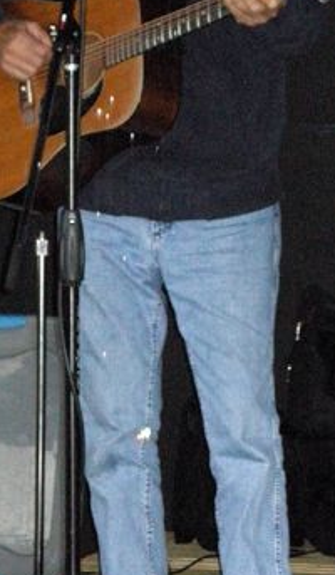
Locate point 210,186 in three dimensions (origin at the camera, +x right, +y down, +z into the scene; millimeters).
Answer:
(81, -190, 5233)

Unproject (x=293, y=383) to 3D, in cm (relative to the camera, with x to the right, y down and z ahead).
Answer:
(35, 26, 759)

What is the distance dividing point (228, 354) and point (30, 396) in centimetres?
208

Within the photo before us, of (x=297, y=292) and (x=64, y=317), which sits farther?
(x=297, y=292)

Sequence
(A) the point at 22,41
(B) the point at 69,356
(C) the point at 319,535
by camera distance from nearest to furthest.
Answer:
1. (B) the point at 69,356
2. (A) the point at 22,41
3. (C) the point at 319,535

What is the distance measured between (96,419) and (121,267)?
11.9 inches

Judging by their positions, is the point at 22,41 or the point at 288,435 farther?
the point at 288,435

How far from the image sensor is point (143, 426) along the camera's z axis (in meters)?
5.39

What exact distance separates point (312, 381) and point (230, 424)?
7.83ft

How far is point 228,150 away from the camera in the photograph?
5.26 metres

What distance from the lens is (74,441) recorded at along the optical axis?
415 centimetres

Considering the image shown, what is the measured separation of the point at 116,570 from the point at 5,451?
1827 mm

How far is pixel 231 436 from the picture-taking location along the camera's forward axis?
5158 mm

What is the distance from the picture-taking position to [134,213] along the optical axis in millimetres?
5288

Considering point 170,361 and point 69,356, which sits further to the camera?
point 170,361

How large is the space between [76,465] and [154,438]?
49.6 inches

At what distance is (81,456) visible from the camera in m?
4.30

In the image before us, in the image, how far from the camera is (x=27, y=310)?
27.2ft

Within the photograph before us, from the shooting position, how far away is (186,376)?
8064 millimetres

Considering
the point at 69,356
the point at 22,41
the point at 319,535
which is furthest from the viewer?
the point at 319,535

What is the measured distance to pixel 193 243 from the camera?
5.24 metres

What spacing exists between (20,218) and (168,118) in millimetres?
956

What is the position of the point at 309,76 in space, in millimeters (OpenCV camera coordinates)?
(411, -612, 8008)
